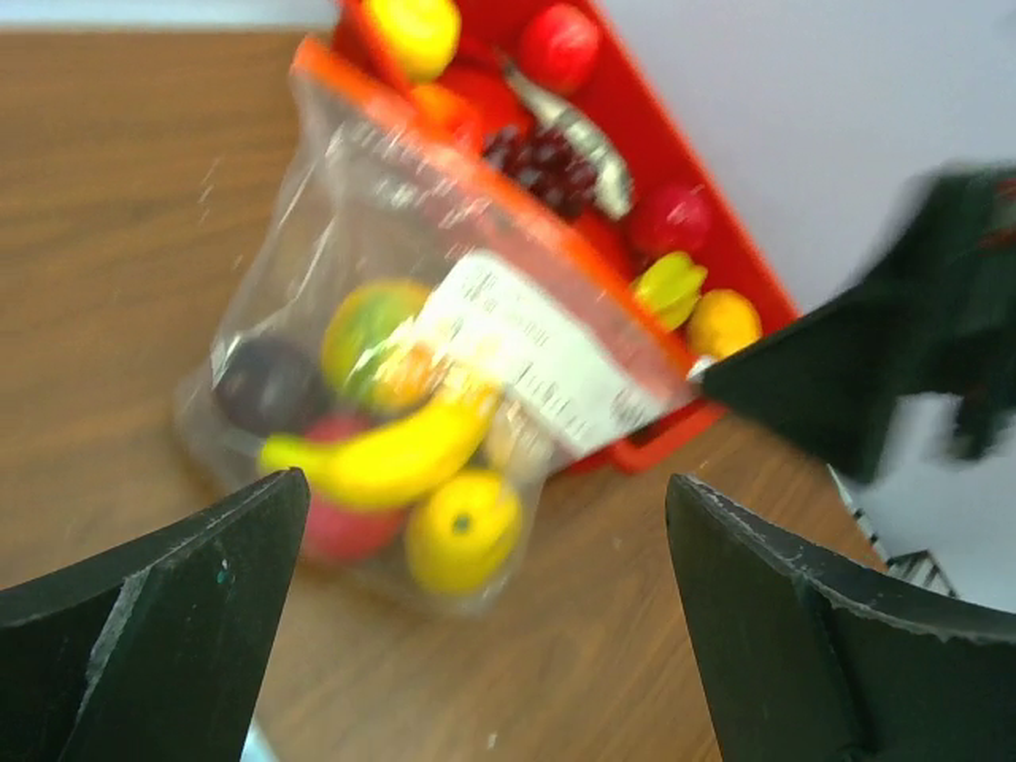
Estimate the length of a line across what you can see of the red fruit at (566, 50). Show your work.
Actual size ≈ 7.1 cm
Endpoints: (526, 30), (593, 63)
Apparent size = √((593 − 526)² + (63 − 30)²) = 75 px
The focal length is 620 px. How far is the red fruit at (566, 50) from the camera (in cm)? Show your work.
Distance = focal length × actual size ÷ apparent size = 620 × 7.1 ÷ 75 = 58.7 cm
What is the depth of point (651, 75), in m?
0.685
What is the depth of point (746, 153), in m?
0.639
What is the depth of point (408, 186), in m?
0.293
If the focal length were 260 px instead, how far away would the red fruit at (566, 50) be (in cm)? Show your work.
Distance = focal length × actual size ÷ apparent size = 260 × 7.1 ÷ 75 = 24.6 cm
